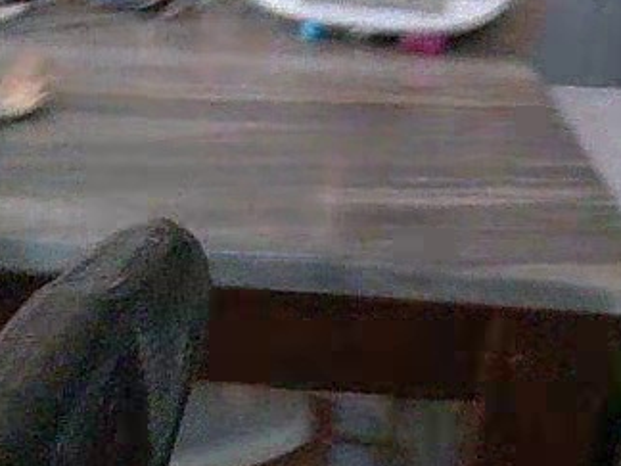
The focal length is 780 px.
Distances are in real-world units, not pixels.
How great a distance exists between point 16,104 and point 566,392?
0.33m

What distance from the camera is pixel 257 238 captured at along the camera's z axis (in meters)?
0.33

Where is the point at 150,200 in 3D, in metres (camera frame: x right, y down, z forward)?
(-0.072, -0.015, 0.364)

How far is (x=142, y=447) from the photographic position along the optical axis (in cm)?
8.0

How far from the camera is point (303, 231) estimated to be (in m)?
0.34

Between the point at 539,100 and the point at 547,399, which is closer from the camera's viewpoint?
the point at 547,399

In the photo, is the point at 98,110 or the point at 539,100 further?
the point at 539,100

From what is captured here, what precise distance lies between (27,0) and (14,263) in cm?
47.8

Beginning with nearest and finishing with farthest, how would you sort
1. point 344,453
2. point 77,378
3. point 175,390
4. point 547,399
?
point 77,378, point 175,390, point 547,399, point 344,453

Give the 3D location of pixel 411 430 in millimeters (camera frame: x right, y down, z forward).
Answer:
(117, 228, 896)

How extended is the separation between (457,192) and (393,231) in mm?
58

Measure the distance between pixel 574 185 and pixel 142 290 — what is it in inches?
14.25

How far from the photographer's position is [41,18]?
68.4cm

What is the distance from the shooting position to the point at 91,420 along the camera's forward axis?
0.07 metres

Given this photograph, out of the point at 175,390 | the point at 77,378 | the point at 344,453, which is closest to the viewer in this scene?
the point at 77,378

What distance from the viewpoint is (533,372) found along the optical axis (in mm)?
356

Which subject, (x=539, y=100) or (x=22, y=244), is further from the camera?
(x=539, y=100)

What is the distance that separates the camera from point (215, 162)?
0.41m

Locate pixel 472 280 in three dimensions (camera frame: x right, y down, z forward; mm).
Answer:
(68, 20, 321)

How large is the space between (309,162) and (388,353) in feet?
0.38

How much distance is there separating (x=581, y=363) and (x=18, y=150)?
29.5cm

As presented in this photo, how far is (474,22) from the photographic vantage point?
2.091ft

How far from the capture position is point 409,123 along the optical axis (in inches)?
18.85
